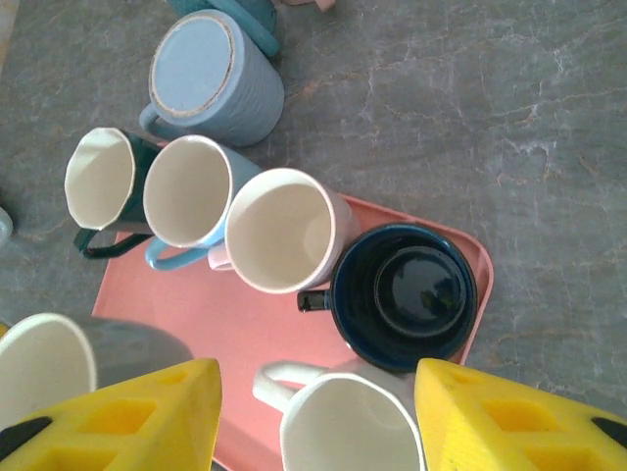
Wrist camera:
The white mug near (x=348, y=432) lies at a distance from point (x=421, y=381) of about 8in.
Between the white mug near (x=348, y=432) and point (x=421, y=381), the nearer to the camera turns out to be point (x=421, y=381).
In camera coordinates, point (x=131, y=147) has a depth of 11in.
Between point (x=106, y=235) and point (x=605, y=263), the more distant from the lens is point (x=106, y=235).
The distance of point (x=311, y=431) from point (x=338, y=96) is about 11in.
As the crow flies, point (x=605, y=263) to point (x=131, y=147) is 14in.
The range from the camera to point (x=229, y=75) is 12in.
